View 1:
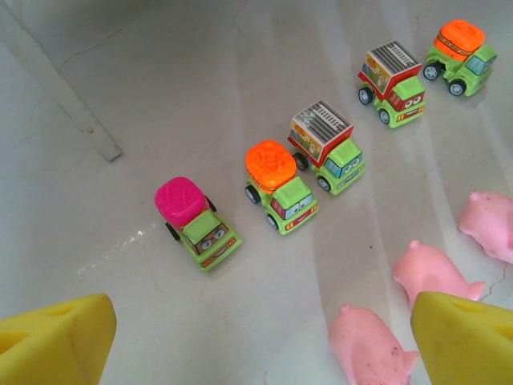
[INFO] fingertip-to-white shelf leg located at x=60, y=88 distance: 161 mm
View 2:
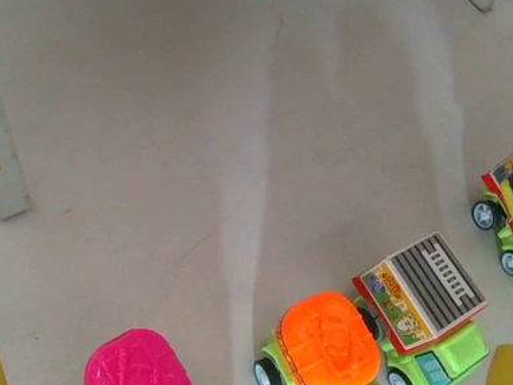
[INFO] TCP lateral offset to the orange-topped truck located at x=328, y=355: right: 24 mm
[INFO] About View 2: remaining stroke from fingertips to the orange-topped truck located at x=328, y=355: 44 mm
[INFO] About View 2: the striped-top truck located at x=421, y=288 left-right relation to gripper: right
